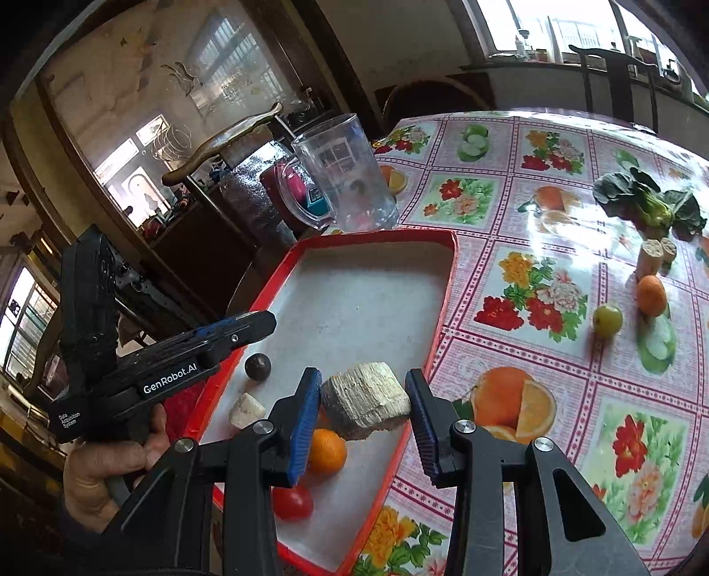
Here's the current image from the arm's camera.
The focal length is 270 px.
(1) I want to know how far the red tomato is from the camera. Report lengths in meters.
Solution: about 0.144 metres
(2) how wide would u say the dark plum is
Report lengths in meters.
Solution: about 0.027 metres
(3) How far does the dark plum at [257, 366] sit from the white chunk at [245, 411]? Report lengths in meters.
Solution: about 0.051 metres
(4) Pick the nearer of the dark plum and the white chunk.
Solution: the white chunk
